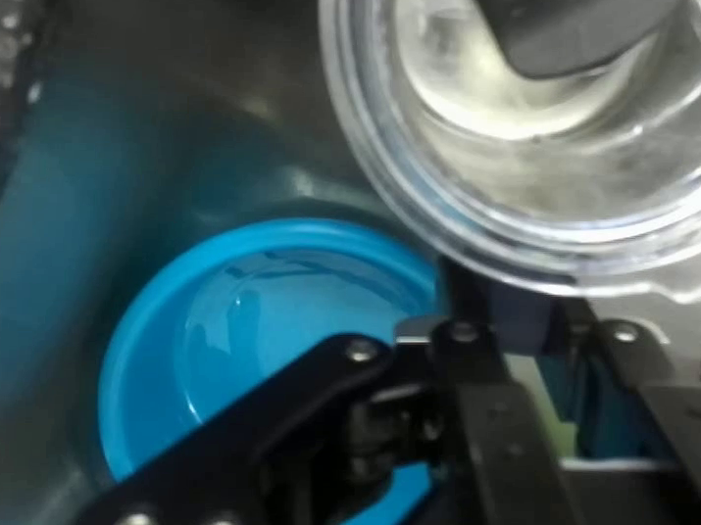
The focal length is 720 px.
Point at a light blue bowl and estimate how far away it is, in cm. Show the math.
Position in the image: (292, 280)
Edges: (99, 393), (396, 242)
Apparent size = sqrt((396 - 99)**2 + (393 - 242)**2) = 333 px
Real size ~ 10.3 cm
Distance = focal length * real size / apparent size = 720 * 10.3 / 333 = 22.3 cm
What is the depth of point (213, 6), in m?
0.177
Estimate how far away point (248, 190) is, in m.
0.238
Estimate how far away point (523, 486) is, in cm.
8.1
